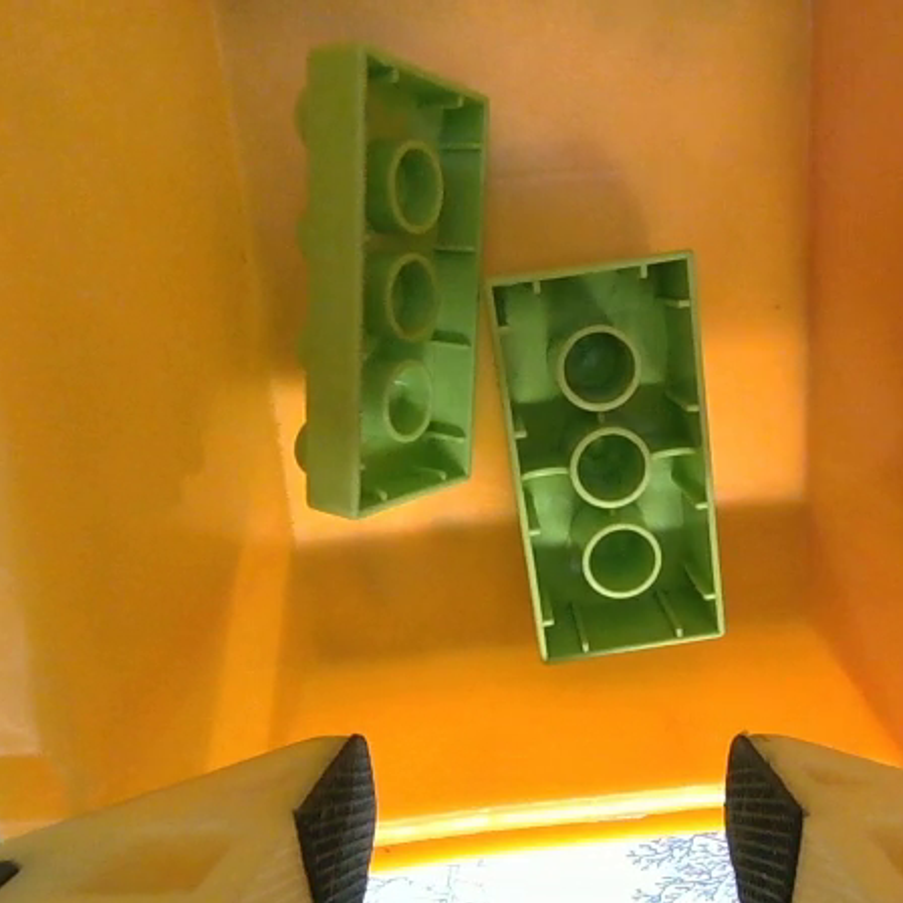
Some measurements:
Lengthwise, the green brick @ (597, 341) comes in at around 6.2 centimeters.
The green brick @ (597, 341) is at a depth of 12.1 centimeters.
The width of the green brick @ (597, 341) is 3.0 centimeters.
